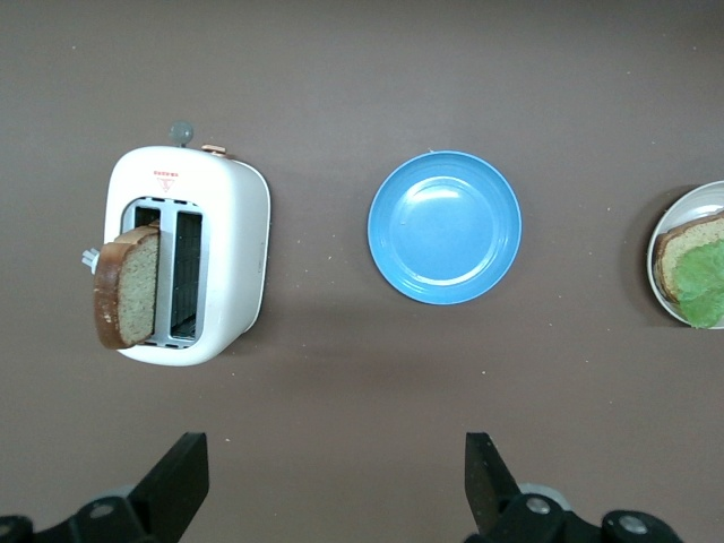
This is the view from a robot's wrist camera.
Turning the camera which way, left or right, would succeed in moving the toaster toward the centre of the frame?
left
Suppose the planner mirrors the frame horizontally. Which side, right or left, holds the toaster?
right
